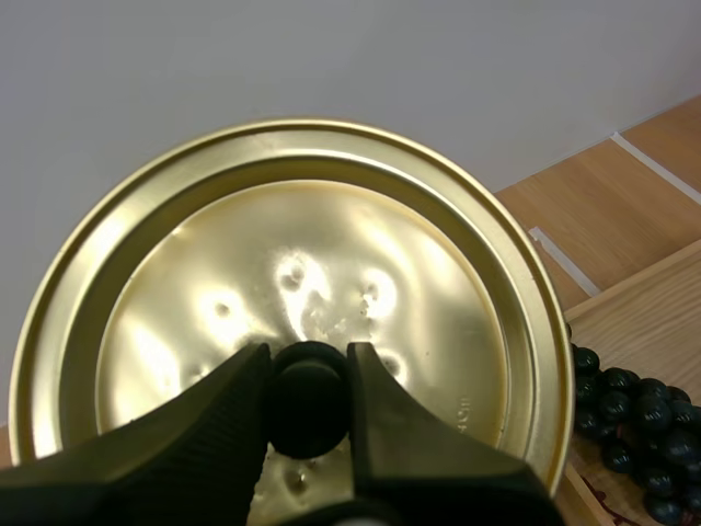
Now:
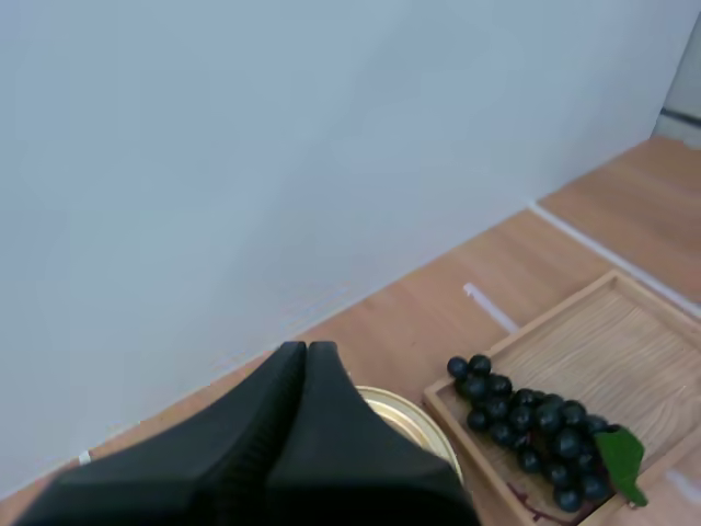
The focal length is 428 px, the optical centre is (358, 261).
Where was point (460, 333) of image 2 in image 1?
hidden
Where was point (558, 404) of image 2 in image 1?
[662, 396]
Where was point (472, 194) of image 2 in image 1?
[557, 116]
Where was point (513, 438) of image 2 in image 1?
[598, 429]
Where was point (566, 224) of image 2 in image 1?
[659, 163]
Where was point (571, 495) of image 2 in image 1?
[670, 506]
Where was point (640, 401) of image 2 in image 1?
out of view
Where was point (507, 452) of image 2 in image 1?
[582, 438]
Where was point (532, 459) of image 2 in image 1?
[624, 458]
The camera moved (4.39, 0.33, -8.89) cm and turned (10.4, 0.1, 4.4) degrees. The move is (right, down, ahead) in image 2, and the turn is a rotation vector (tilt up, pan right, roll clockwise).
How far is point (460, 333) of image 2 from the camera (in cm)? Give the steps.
Match in image 1: hidden, so can't triangulate
Estimated depth ≈ 47.1 cm
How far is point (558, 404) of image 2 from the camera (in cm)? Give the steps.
Match in image 1: (662, 396)
Lens distortion: small
Corrected for the turn = (662, 396) rotated by (-10.4, -0.1, -4.4) degrees = (696, 461)
Parallax in x = 696 - 558 = 138 px
Pixels from centre = 696 - 358 = 338 px
Depth = (focal length · move right - pixels from centre · move ahead) / parallax = (428 · 4.39 - 338 · (-8.89)) / 138 = (1878.92 - (-3004.82)) / 138 = 4883.74 / 138 = 35.4 cm
